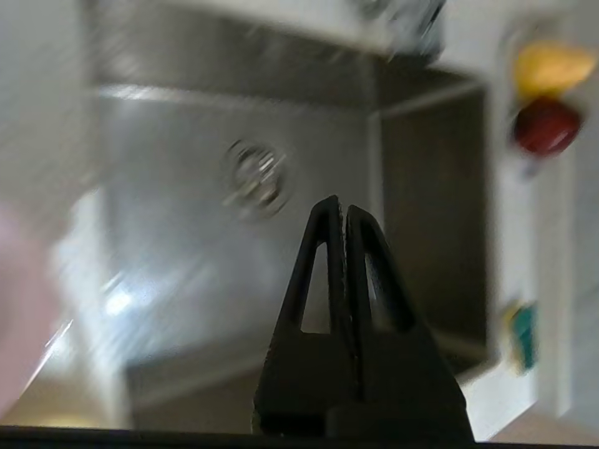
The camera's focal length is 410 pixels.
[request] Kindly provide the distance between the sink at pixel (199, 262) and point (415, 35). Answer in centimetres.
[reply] 35.3 centimetres
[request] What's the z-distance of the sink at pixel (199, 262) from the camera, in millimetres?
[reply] 519 millimetres
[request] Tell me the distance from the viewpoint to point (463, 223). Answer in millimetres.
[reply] 594 millimetres
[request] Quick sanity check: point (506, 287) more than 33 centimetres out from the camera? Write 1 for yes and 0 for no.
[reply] 1
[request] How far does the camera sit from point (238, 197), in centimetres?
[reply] 55.7 centimetres
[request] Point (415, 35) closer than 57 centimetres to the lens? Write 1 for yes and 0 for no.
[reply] 1
